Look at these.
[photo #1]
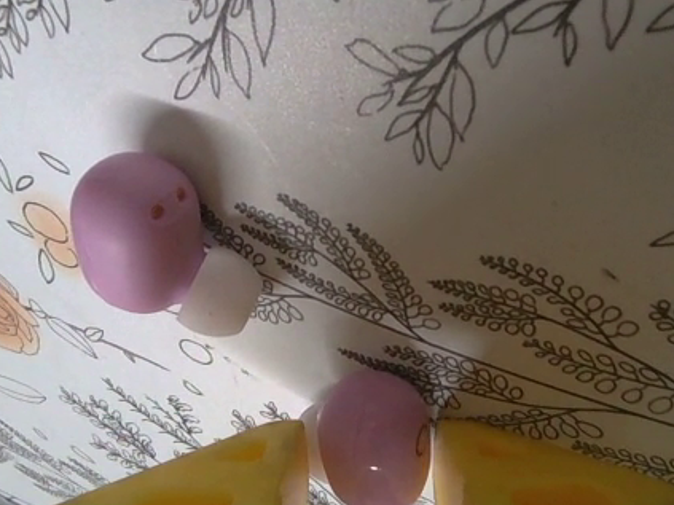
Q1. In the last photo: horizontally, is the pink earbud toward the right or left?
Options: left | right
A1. left

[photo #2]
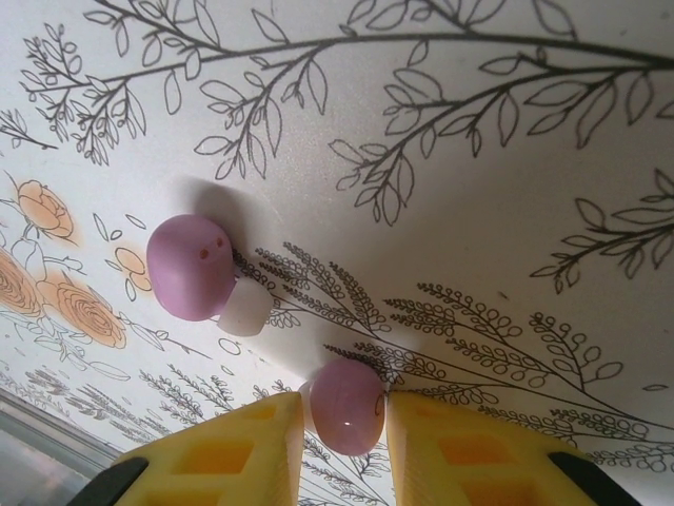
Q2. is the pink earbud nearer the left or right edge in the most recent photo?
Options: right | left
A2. left

